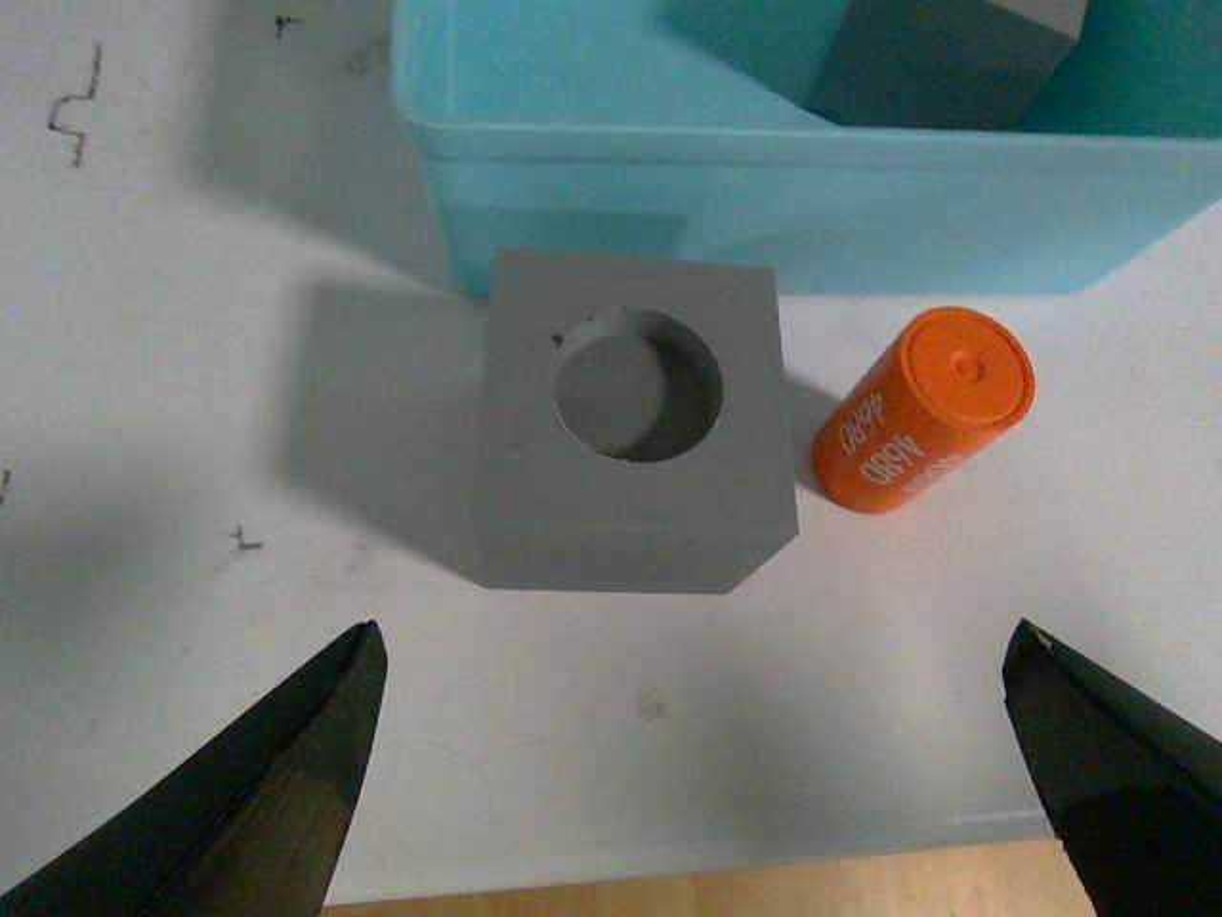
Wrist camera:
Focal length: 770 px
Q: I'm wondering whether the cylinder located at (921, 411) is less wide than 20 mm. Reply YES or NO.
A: NO
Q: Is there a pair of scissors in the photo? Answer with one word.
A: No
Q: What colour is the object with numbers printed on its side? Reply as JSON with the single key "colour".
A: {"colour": "orange"}
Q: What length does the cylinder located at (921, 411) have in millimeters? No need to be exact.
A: 85 mm
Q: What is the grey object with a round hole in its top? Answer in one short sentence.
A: It is a grey block with a round hole in it.
